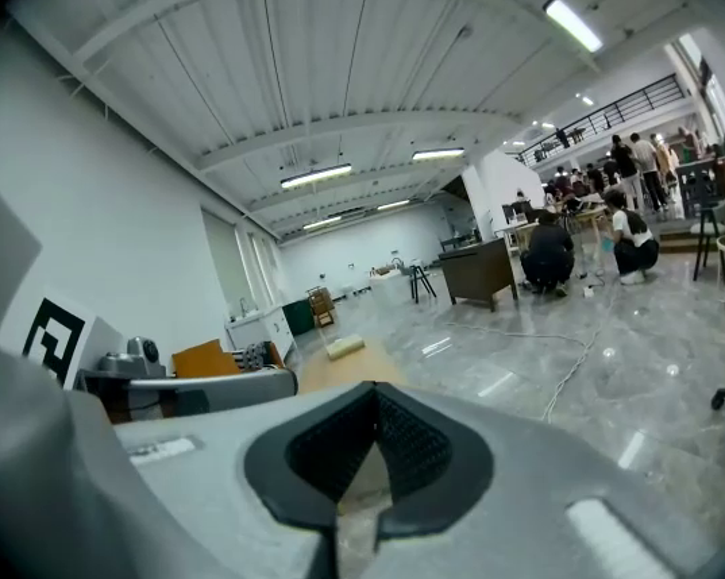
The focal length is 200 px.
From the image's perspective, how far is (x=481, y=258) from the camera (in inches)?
74.95

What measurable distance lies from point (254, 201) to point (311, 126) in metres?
2.28

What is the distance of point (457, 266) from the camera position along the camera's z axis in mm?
2328

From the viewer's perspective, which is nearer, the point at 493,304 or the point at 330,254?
the point at 493,304

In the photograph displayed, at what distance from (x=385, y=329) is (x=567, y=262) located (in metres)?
2.27

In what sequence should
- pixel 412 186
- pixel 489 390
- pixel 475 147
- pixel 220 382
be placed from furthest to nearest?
pixel 412 186, pixel 475 147, pixel 489 390, pixel 220 382

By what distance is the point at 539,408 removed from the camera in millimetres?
714

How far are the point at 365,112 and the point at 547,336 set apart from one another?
314.6 cm

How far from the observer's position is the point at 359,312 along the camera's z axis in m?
4.21

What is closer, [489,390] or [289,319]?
[489,390]

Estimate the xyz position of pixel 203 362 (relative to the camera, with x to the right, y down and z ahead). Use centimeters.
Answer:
(-112.7, 51.9, 122.4)

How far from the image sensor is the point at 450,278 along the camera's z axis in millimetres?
2543

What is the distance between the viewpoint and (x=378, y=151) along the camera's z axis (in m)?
3.27

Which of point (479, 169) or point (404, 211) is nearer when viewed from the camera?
point (479, 169)

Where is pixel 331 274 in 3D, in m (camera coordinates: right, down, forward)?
(-0.766, -0.362, 5.004)

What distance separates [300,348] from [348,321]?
104.7 cm

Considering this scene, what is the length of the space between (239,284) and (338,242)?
248.8 cm

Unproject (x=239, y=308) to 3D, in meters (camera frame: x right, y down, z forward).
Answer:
(-1.838, 0.292, 2.844)

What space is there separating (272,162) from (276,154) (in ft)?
0.68

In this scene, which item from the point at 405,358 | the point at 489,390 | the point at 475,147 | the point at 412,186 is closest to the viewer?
the point at 489,390

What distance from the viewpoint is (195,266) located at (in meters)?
1.84

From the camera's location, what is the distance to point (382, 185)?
14.762ft

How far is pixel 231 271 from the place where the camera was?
119.33 inches
